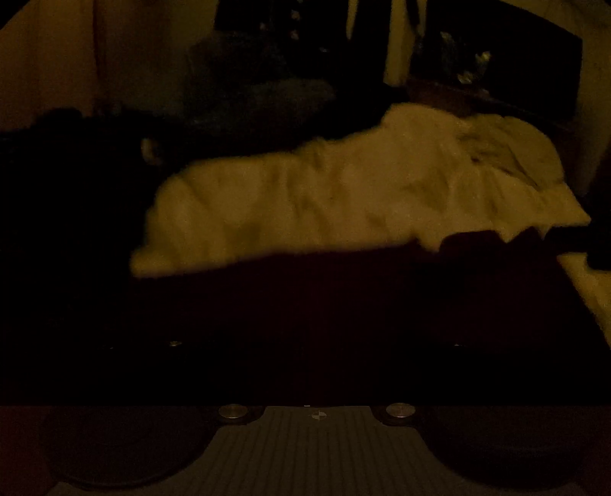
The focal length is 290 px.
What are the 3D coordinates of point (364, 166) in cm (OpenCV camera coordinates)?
(7.7, -13.9, 41.6)

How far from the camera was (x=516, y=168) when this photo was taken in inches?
17.36

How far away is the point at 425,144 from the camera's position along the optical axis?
48.1cm

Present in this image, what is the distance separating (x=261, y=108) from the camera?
0.378m

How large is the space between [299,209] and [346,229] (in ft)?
0.178

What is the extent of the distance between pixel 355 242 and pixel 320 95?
345 mm

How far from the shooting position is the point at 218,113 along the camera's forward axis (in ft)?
1.214

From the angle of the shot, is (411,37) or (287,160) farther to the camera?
(411,37)

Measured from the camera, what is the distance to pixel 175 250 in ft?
0.741

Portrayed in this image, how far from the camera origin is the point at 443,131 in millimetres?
571

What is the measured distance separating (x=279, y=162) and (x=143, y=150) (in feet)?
0.588

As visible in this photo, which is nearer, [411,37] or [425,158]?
[425,158]

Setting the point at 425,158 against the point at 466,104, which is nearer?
the point at 425,158

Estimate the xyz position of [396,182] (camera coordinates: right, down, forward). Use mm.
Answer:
(117, -106, 386)

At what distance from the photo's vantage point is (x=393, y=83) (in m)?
1.319

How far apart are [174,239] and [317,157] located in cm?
29.2

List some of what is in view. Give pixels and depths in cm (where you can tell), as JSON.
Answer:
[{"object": "pale crumpled sheet", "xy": [344, 191], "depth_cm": 33.9}, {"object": "dark panel", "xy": [497, 57], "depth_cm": 100.5}, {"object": "dark reddish garment", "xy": [306, 305]}]

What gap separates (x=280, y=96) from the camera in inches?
15.69
